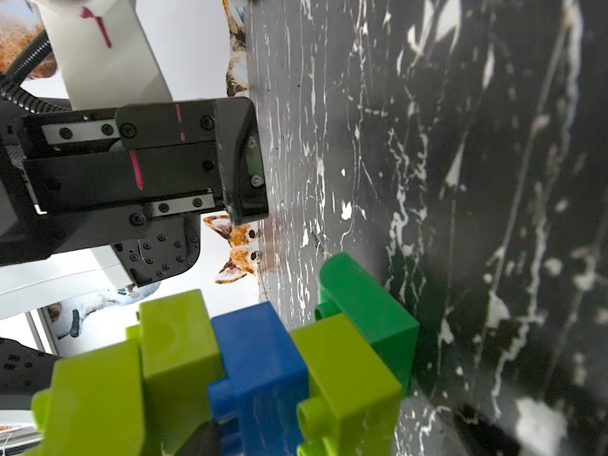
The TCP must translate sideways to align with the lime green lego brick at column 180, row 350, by 3.9 centimeters left.
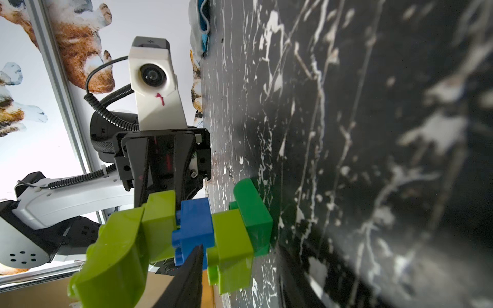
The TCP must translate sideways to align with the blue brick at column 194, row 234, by 2.6 centimeters left.
